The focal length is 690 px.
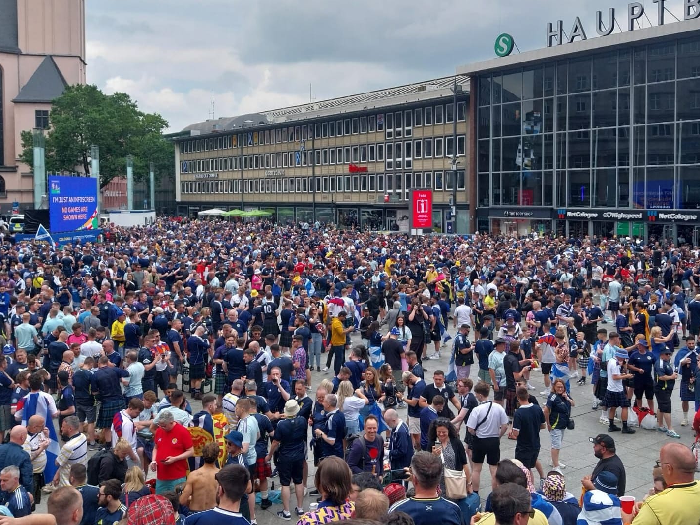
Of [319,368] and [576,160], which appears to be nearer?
[319,368]

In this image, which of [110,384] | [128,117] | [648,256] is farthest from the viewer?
[128,117]

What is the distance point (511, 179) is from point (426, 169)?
977cm

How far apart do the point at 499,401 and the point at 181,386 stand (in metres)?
6.46

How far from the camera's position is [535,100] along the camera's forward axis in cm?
4884

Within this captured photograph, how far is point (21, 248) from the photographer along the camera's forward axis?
1099 inches

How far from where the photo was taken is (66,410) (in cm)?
1019

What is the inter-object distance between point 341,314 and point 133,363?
4937 mm

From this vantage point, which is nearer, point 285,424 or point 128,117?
point 285,424

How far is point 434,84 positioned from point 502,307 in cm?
5587

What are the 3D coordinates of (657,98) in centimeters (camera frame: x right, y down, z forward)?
(1899, -1013, 4220)

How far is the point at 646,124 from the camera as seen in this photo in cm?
4295

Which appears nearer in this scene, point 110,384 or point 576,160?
point 110,384

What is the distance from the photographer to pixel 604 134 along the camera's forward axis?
148 feet

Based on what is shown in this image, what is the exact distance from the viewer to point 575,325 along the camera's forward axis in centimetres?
1522

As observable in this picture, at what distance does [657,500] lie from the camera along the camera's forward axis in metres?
4.62

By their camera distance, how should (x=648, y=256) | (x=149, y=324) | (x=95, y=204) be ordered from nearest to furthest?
(x=149, y=324) → (x=648, y=256) → (x=95, y=204)

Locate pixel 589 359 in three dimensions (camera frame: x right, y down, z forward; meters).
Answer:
(5.08, 2.07, 14.56)

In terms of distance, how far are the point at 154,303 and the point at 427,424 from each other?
9.19 m

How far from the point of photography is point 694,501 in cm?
459

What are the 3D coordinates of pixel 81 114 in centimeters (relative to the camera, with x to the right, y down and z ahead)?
(-2753, -1521, 7044)

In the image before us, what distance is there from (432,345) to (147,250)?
15.1 m

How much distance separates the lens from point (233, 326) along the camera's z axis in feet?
45.1
